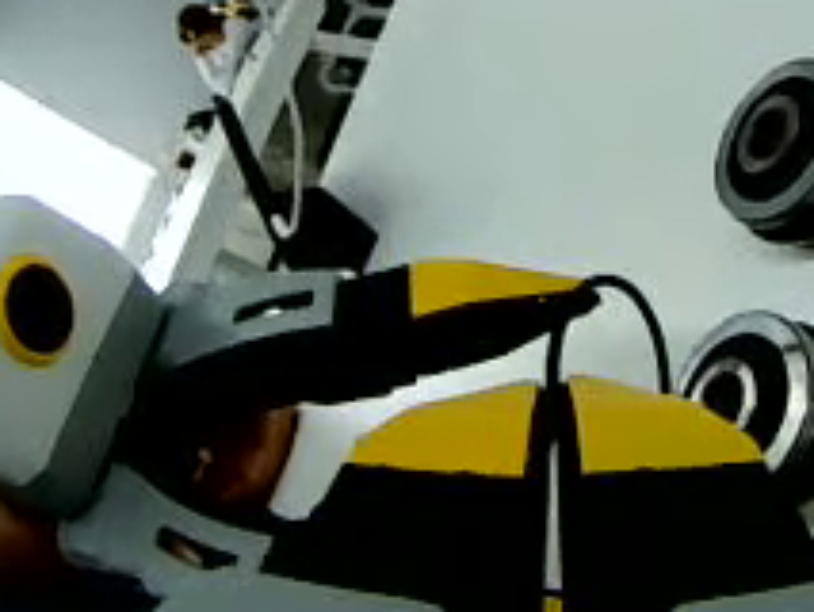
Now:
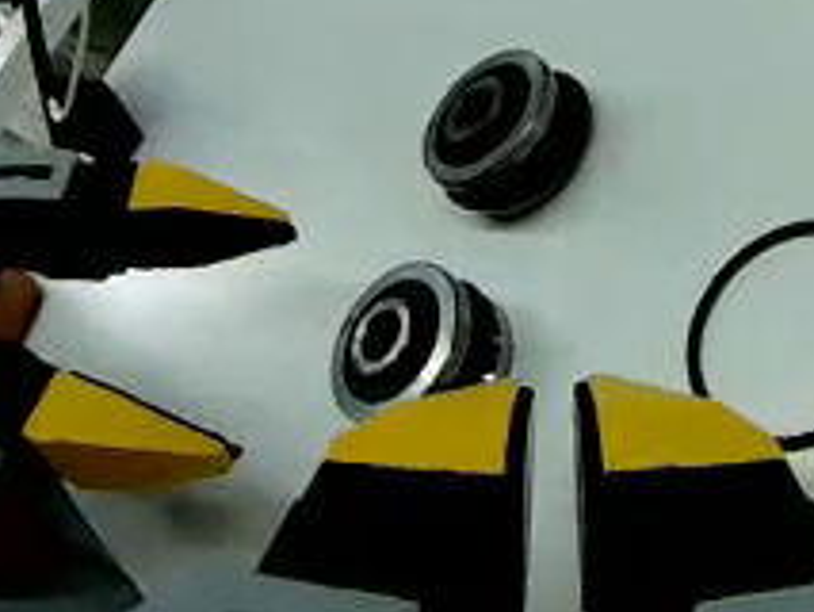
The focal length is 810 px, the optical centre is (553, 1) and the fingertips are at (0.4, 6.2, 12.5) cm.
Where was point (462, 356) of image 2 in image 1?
out of view
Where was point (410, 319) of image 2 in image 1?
[753, 377]
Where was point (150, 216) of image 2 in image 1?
[437, 318]
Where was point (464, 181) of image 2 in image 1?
[776, 215]
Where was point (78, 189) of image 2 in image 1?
[346, 308]
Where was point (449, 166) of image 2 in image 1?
[752, 201]
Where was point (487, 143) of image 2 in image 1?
[793, 168]
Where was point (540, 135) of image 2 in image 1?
out of view
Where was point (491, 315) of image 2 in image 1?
out of view
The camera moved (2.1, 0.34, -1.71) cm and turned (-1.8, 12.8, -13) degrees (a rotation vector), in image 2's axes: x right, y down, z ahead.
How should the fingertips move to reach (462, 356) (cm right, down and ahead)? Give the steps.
Match in image 1: out of view, so can't triangulate
Depth by eye ≈ 15.6 cm
Right of the camera ≈ -1.9 cm
Down from the camera ≈ 7.3 cm
From the fingertips = (right, down, depth) - fingertips = (-1.9, 7.3, 15.6) - (0.4, 6.2, 12.5) = (-2.3, 1.1, 3.1) cm
Between the fingers? no
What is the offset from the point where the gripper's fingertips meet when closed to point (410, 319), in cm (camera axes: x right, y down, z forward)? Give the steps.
Match in image 1: (753, 377)
Lens distortion: too large to triangulate
Depth by eye ≈ 16.3 cm
Right of the camera ≈ -3.1 cm
Down from the camera ≈ 6.8 cm
From the fingertips = (right, down, depth) - fingertips = (-3.1, 6.8, 16.3) - (0.4, 6.2, 12.5) = (-3.5, 0.6, 3.8) cm
Between the fingers? no
